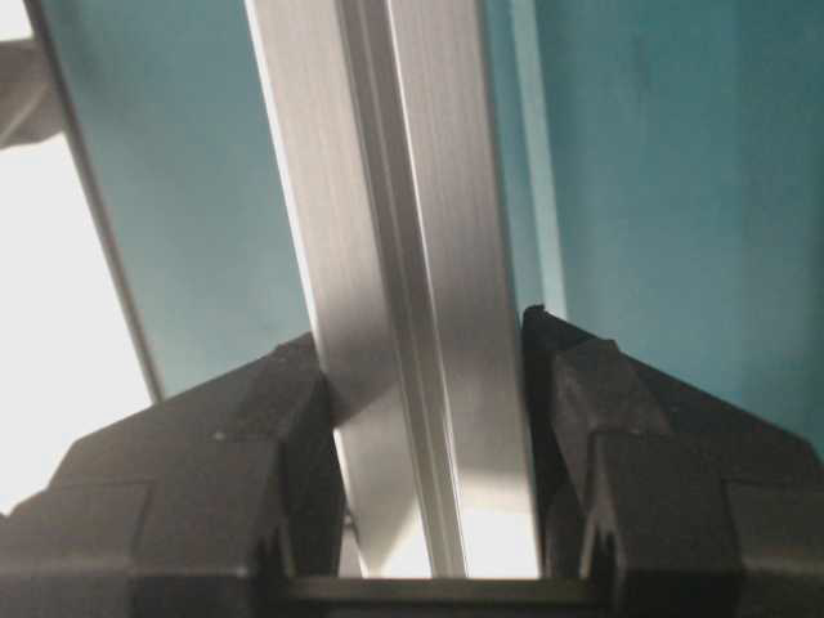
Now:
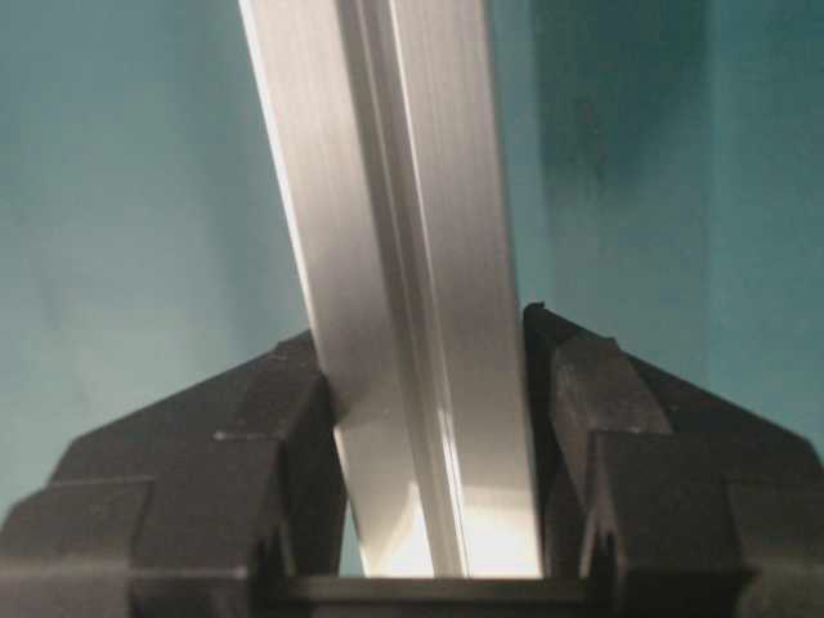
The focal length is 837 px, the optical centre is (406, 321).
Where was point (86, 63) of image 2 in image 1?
hidden
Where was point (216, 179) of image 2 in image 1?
hidden
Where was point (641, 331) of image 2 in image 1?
[667, 201]
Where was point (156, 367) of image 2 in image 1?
hidden
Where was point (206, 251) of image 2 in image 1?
hidden
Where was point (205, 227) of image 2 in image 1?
hidden
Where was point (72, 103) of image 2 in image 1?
hidden
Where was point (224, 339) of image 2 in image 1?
hidden
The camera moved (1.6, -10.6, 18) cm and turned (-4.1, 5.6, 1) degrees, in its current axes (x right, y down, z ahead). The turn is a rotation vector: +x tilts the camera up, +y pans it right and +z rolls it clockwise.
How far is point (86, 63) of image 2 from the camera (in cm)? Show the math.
In image 1: hidden, so can't triangulate
Estimated depth ~ 27.1 cm
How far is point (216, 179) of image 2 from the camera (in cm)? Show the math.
In image 1: hidden, so can't triangulate
Estimated depth ~ 28.3 cm
